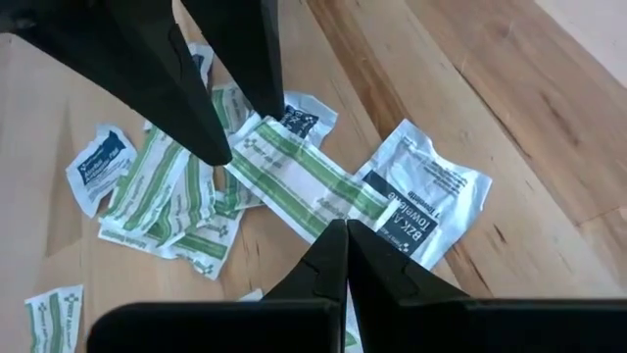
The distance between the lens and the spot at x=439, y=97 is fourteen centimetres.
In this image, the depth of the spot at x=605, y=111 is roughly twelve centimetres.
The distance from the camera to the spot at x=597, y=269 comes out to ten centimetres.
